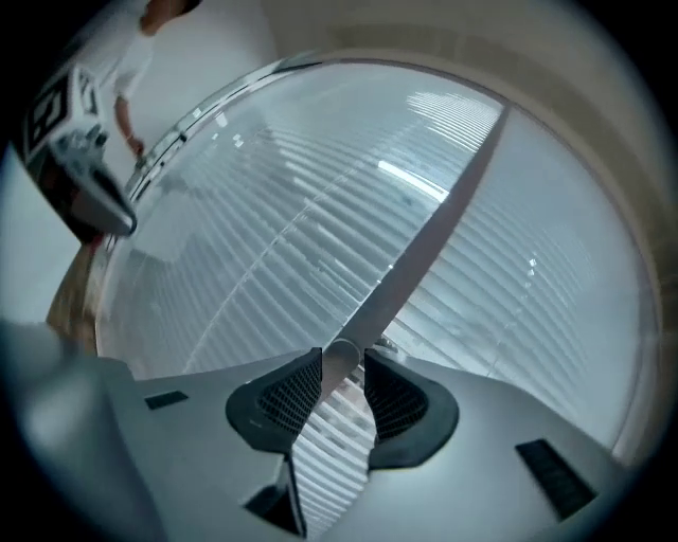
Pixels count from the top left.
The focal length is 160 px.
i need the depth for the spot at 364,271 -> About 17.2 cm
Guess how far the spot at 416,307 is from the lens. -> About 14.3 cm
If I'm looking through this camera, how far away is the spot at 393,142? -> About 23.1 cm
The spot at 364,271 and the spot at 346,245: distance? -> About 3.9 cm
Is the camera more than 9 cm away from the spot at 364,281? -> Yep
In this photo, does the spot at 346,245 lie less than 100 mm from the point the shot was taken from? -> Nope
